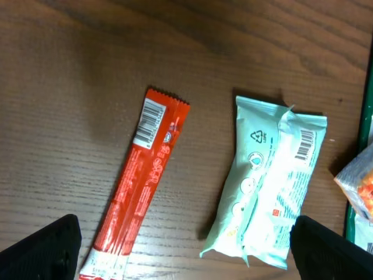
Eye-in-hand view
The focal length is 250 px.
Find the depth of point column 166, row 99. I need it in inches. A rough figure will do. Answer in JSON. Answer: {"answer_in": 7}
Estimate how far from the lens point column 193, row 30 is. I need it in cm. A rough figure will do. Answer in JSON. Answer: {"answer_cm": 18}
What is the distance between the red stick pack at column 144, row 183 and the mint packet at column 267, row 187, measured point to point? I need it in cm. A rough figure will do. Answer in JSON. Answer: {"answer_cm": 9}
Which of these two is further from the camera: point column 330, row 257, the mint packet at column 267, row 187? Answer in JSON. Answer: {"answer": "mint packet at column 267, row 187"}
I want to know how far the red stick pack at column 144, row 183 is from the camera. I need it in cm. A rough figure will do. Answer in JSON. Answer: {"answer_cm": 19}
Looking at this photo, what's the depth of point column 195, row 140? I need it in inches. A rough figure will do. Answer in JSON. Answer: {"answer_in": 8}
